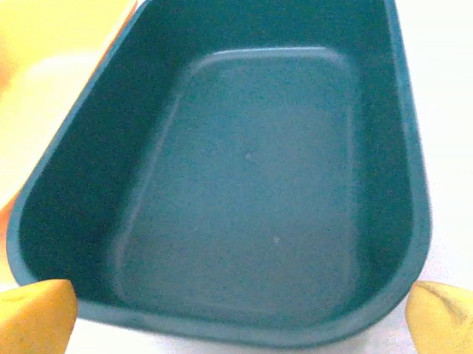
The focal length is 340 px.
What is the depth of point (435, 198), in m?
0.181
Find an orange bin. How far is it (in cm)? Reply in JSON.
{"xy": [26, 85], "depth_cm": 31.1}
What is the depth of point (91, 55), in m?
0.316
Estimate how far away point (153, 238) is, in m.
0.193
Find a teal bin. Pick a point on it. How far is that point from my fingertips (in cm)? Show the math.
Where the fingertips would meet: at (241, 298), depth ≈ 9.4 cm
Teal bin: at (409, 143), depth ≈ 12.6 cm
Ahead = object depth - fingertip depth = 12.6 - 9.4 = 3.2 cm
Right of the fingertips ≈ 6.4 cm
Down from the fingertips ≈ -4.7 cm
Total distance = sqrt(ahead^2 + right^2 + down^2) = sqrt(3.2^2 + 6.4^2 + (-4.7)^2) = 8.6 cm
